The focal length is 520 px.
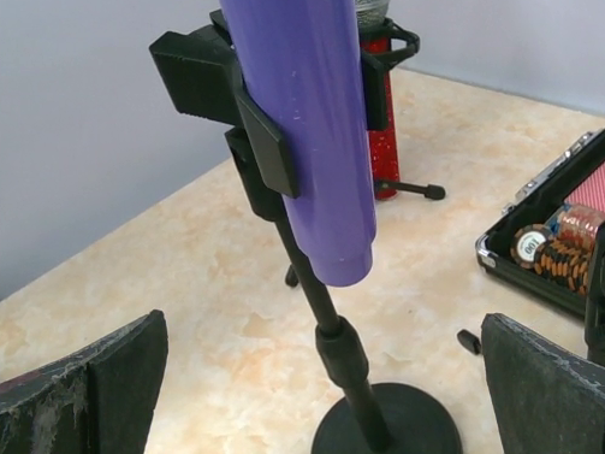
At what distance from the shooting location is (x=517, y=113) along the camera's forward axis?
25.66 inches

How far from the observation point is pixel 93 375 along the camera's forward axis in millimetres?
104

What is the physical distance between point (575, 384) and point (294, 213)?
10.6 centimetres

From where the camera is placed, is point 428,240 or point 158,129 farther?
point 158,129

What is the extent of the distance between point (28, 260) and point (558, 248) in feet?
2.236

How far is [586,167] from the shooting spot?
0.496 metres

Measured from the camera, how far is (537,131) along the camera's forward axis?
60.9 cm

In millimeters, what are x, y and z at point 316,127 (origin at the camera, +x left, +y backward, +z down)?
(-4, -144, -27)

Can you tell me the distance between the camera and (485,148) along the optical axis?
24.27 inches

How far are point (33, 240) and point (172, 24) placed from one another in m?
0.354

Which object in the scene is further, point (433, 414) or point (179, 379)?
point (179, 379)

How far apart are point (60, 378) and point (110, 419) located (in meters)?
0.020

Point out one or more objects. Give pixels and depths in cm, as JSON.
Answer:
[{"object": "purple mic", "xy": [302, 117], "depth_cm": 14.2}]

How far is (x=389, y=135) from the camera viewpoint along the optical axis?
0.560 metres

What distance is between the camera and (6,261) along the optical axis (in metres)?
0.733

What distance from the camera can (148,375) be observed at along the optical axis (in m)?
0.133

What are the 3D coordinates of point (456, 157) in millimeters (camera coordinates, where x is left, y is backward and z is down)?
(-186, -620, -84)

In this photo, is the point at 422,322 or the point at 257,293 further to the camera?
the point at 257,293
